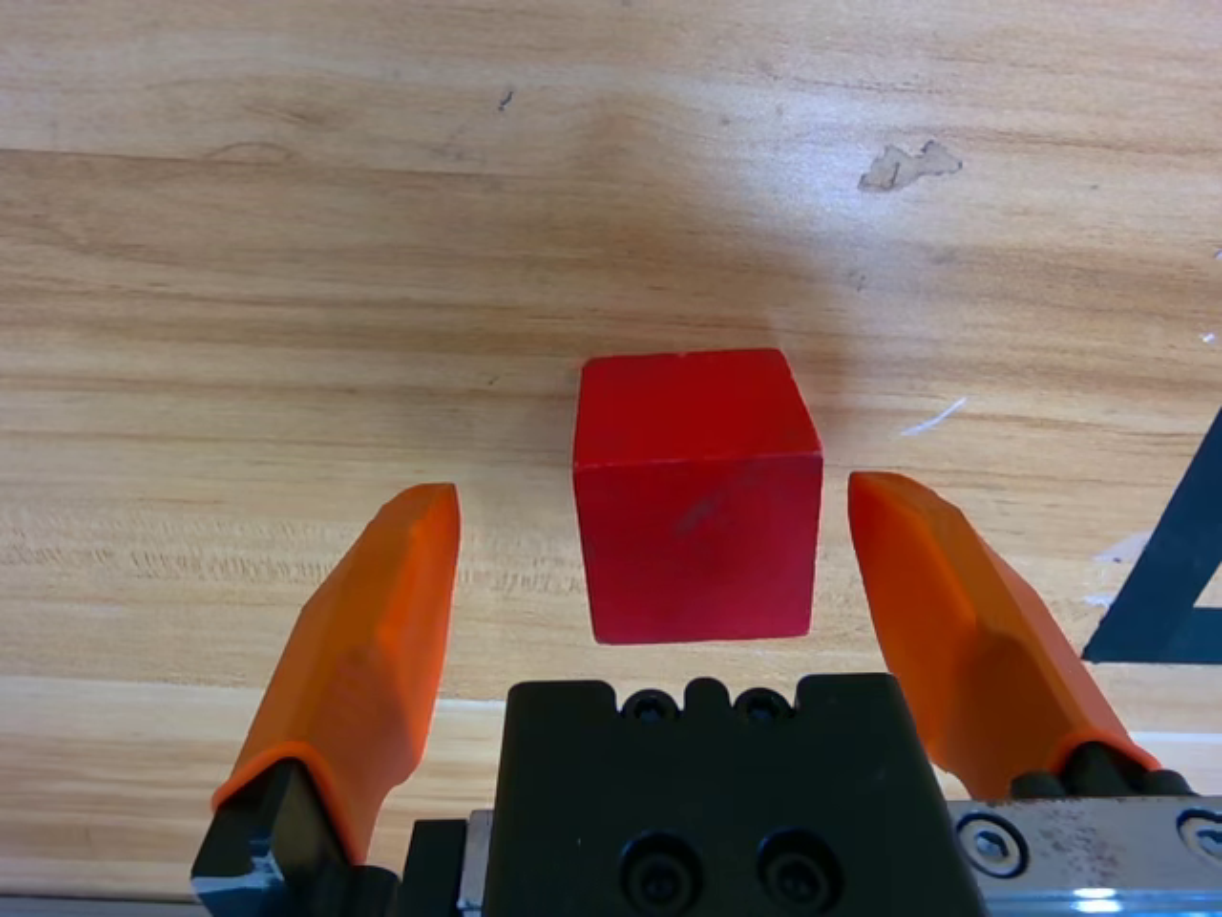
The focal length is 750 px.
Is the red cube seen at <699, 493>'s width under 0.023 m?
no
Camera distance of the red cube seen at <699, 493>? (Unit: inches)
4.7 in
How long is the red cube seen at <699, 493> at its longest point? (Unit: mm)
55 mm
